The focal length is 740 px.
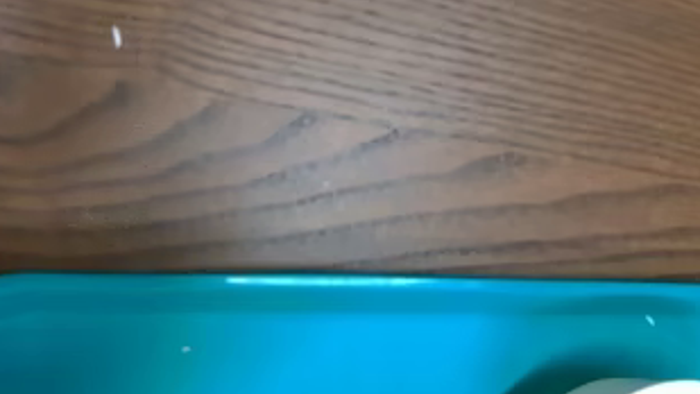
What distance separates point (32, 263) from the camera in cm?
24.7

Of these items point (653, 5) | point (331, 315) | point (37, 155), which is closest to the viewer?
point (37, 155)

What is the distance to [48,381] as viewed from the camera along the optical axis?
245 millimetres

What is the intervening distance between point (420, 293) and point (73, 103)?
13.0cm

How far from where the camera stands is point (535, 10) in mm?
282

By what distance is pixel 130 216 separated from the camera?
0.253 metres

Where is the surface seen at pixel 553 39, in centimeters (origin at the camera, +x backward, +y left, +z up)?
(-28.5, -8.1, 6.2)

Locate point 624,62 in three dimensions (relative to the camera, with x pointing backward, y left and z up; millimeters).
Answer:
(-293, -113, 55)

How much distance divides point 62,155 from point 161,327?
0.064 m

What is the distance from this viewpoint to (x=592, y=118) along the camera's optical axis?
0.291 m

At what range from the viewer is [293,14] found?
0.261 metres

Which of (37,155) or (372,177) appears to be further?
(372,177)

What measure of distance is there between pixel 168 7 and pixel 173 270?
87mm

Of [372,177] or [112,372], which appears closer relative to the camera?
[112,372]

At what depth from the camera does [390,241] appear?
0.274 metres

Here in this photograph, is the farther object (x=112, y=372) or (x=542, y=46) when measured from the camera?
(x=542, y=46)

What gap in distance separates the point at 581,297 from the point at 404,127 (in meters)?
0.097

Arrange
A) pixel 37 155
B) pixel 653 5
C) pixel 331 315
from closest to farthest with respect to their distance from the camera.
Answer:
pixel 37 155, pixel 331 315, pixel 653 5

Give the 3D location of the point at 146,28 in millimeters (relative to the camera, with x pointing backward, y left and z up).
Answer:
(-251, 65, 54)

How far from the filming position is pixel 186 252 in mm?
257

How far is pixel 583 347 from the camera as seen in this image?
291 mm

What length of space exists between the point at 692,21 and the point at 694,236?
3.64 inches

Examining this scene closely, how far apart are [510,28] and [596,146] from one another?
0.060 m
